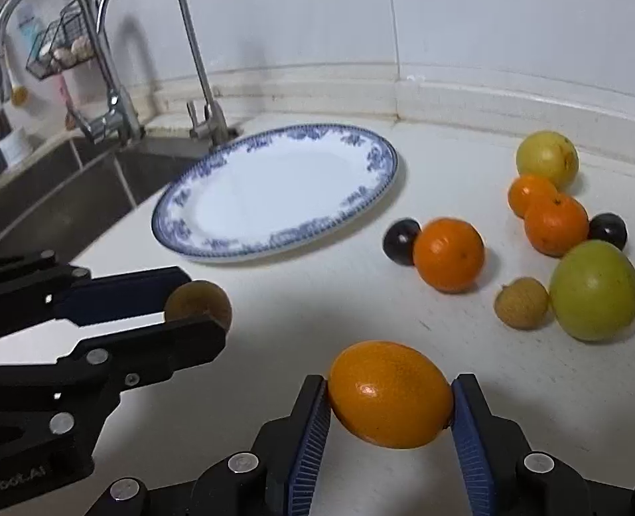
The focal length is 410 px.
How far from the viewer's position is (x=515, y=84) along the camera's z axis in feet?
1.09

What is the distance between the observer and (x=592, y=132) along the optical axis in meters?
0.30

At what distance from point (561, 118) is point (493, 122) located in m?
0.07

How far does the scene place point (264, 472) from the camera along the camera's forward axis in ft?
0.25

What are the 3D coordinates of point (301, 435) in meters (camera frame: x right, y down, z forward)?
(-0.005, 0.040, 0.087)

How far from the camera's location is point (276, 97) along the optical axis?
51.9 cm

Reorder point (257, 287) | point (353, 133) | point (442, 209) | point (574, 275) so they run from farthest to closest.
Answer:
point (353, 133), point (442, 209), point (257, 287), point (574, 275)

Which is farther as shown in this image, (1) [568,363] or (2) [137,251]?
(2) [137,251]

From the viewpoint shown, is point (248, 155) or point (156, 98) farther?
point (156, 98)

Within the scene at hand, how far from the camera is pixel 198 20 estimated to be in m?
0.53

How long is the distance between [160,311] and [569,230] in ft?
0.71

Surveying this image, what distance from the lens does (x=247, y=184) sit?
367mm

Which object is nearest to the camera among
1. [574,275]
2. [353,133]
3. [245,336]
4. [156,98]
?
[574,275]

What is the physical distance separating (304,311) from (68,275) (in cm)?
13.3

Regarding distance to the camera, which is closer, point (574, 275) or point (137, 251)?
point (574, 275)

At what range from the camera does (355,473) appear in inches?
6.06

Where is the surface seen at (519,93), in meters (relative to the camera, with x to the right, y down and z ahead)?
(0.186, -0.160, 0.333)

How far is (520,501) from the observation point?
6.2 cm

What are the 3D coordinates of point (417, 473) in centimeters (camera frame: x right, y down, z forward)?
(3.8, 8.8, 14.7)

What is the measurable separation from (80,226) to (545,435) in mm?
741

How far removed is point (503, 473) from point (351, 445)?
107 mm

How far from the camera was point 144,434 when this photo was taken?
19.0 cm

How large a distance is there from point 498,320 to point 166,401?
7.28 inches
